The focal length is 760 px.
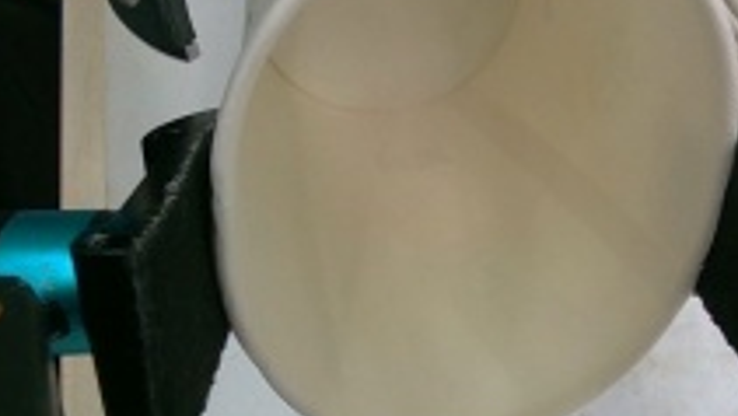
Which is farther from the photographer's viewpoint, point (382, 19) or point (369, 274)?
point (382, 19)

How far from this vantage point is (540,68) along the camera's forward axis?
136 millimetres

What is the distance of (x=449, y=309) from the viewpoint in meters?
0.12

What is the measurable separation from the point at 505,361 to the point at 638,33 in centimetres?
5.0

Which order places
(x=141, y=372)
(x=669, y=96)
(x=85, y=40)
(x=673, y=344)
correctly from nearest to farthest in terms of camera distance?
(x=141, y=372)
(x=669, y=96)
(x=673, y=344)
(x=85, y=40)

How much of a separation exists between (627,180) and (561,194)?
0.02m

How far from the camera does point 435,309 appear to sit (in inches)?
4.68

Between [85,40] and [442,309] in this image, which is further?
[85,40]

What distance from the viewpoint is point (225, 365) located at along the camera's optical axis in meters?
0.21

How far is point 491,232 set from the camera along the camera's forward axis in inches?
5.15

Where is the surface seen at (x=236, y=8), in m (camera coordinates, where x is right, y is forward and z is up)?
(-0.042, 0.246, 0.064)

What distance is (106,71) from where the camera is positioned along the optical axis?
0.788ft

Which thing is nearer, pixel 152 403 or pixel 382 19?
pixel 152 403

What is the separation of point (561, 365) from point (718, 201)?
32mm

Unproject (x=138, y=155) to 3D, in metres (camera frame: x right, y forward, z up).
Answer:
(-0.068, 0.228, 0.016)

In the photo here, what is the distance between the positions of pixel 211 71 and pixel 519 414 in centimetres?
16.7

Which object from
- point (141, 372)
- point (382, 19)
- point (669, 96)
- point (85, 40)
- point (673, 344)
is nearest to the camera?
point (141, 372)

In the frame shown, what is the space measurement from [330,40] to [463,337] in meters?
0.07

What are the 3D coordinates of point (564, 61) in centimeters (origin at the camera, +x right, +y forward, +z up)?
(3.3, 12.7, 2.5)

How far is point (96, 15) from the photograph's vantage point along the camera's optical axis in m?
0.25

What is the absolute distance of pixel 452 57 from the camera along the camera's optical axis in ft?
0.52

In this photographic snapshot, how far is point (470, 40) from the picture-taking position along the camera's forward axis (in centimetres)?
15.5
